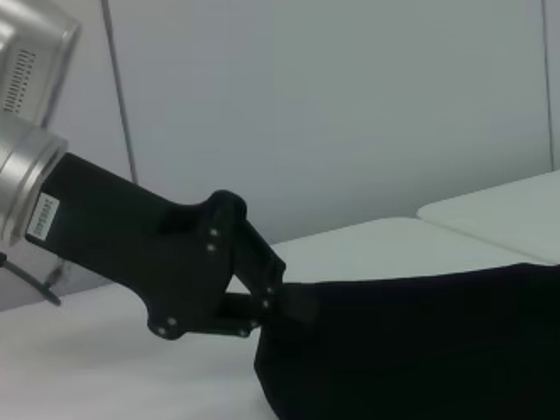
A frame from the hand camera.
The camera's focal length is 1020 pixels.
The depth of the surface at (x=286, y=380) is 538 mm.
The segment joining the surface at (x=137, y=58) and the surface at (x=53, y=51) has a length of 252 mm.
The surface at (x=49, y=370) has a depth from the camera of 621 mm.
Of the surface at (x=163, y=297) and the surface at (x=533, y=281), the one with the larger depth is the surface at (x=533, y=281).
In the real scene, the surface at (x=49, y=370) and the surface at (x=286, y=380) are separated by 160 mm, point to point.
